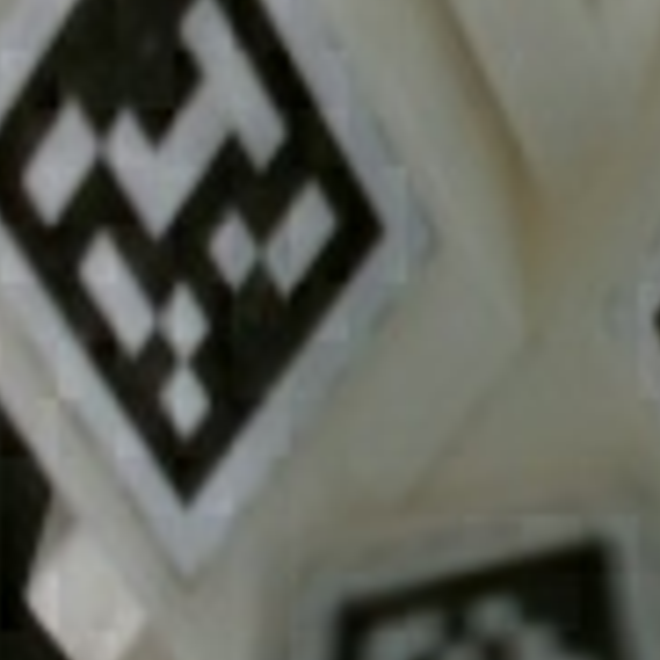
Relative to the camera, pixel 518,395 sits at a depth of 0.10 meters.
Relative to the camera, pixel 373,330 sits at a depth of 0.10 meters.
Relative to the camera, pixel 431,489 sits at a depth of 0.10 meters.
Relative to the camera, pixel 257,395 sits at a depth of 0.10 meters.
